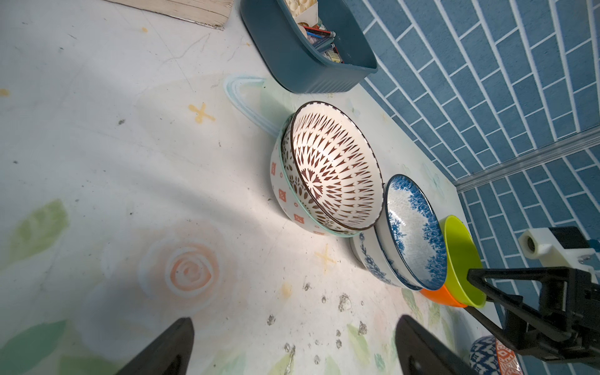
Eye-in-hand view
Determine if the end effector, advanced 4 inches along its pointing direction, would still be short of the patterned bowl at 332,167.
Yes.
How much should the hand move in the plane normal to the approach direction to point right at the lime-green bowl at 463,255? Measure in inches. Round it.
right: 10, down: 5
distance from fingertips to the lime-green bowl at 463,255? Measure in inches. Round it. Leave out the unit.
13
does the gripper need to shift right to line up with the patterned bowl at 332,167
Yes.
